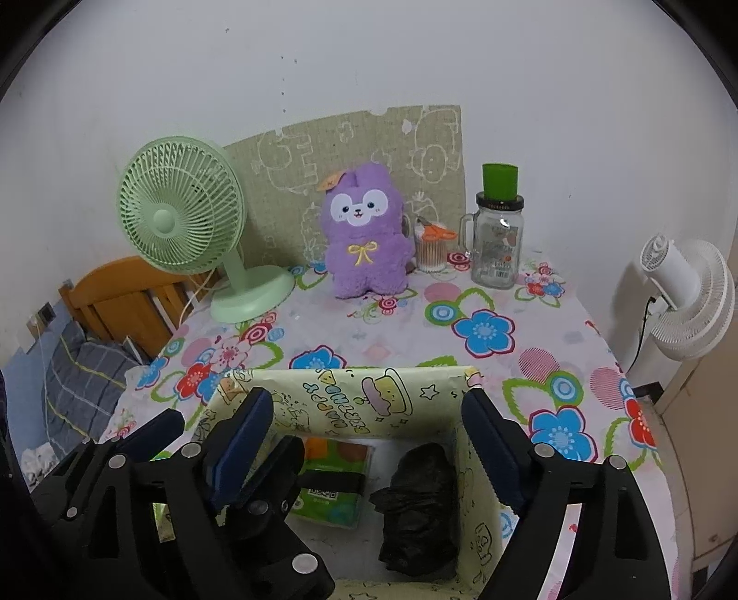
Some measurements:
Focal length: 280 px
Input: Let me know the depth of the spot at 248,216.
a) 52.5 centimeters
b) 76.7 centimeters
c) 36.0 centimeters
d) 111.9 centimeters
Output: a)
Input: Camera distance of the spot at 282,304?
a) 46.9 centimeters
b) 23.1 centimeters
Output: a)
Input: Along the viewing direction, how far away is the spot at 340,81?
a) 35.5 centimeters
b) 59.9 centimeters
Output: a)
Input: Give the depth of the spot at 574,300 relative to the camera.
a) 9.3 centimeters
b) 35.7 centimeters
c) 18.3 centimeters
Output: b)
